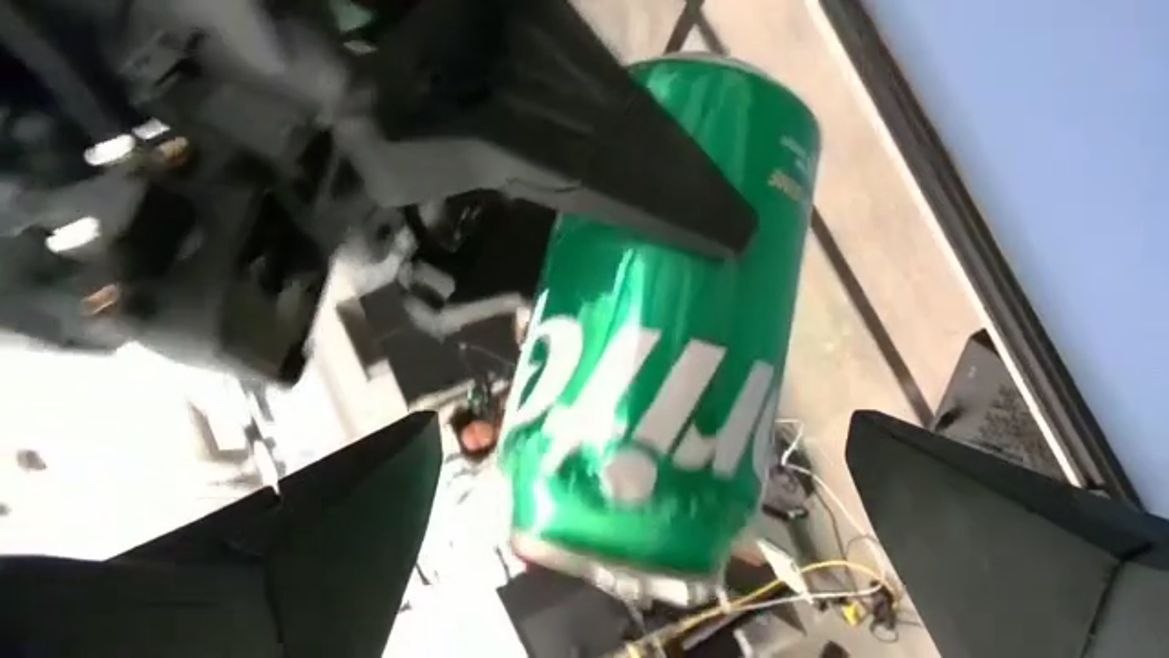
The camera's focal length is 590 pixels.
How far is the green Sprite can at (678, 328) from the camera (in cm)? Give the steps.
Actual span ≈ 5.3 cm
Edge pixels: (537, 298), (784, 351)
Span in the image = sqrt((784 - 537)^2 + (351 - 298)^2) = 253 px
Distance = focal length * actual span / span in the image = 590 * 5.3 / 253 = 12.4 cm
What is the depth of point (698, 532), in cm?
11.3
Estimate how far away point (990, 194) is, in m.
0.410
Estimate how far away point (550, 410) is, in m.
0.118
